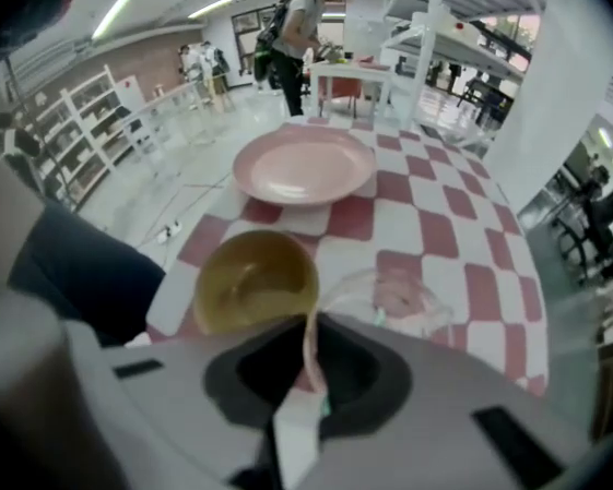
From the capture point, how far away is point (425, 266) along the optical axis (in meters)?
0.181

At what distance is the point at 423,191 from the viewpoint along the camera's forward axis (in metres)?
0.246

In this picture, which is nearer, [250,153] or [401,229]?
[401,229]

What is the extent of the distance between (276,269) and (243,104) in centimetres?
401.0

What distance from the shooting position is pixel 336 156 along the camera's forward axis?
292mm

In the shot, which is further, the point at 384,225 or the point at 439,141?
the point at 439,141

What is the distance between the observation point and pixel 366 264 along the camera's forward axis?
0.189 m

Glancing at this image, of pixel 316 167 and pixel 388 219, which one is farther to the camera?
pixel 316 167

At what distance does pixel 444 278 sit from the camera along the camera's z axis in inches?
6.72

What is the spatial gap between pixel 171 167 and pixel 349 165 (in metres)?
2.277

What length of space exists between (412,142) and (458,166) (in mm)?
133

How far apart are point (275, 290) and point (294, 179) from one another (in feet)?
0.609

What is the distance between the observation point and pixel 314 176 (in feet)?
0.876

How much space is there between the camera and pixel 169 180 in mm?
1402

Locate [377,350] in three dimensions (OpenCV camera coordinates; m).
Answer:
(0.031, 0.047, 0.062)

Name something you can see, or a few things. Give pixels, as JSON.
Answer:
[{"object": "clear glass dish", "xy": [407, 294]}]

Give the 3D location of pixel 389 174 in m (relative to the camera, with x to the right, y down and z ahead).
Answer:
(0.156, -0.132, 0.271)

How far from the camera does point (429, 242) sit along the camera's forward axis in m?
0.197
